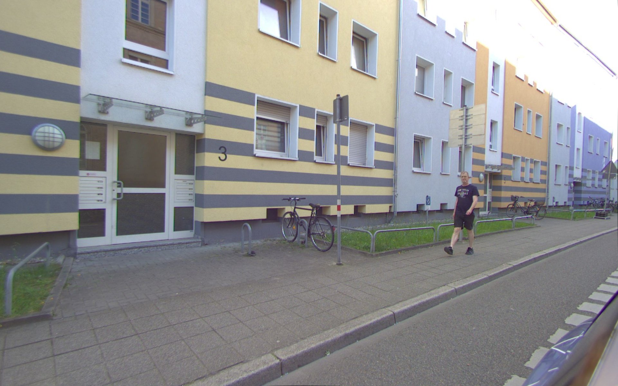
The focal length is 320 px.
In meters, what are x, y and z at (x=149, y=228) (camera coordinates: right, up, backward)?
(-3.03, -0.74, -6.24)

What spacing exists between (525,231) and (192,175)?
10.7 meters

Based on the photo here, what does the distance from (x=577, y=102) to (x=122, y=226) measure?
1189 inches

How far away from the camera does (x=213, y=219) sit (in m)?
6.65

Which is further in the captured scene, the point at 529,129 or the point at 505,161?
the point at 529,129

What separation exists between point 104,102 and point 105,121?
1.64 feet

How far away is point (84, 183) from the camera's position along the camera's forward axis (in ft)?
18.2

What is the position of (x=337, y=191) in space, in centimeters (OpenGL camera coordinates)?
(94, -6, -914)

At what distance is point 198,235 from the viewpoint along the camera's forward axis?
22.1 ft

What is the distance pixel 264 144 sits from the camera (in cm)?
794

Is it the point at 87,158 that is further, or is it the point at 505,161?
the point at 505,161

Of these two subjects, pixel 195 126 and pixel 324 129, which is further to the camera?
pixel 324 129

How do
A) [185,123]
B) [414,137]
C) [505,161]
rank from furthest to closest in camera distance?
[505,161], [414,137], [185,123]

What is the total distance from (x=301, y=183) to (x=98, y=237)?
14.8 feet

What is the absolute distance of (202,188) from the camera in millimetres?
6574

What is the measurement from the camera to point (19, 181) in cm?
467

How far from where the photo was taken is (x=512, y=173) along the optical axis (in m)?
17.2

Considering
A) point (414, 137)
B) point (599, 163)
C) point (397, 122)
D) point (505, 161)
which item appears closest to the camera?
point (397, 122)

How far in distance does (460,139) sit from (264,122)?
528 cm

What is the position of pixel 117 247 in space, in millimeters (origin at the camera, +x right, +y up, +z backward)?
(-3274, -979, -5587)

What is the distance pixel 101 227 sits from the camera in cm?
572

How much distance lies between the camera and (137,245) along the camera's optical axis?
228 inches

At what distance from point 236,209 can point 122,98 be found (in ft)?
10.1
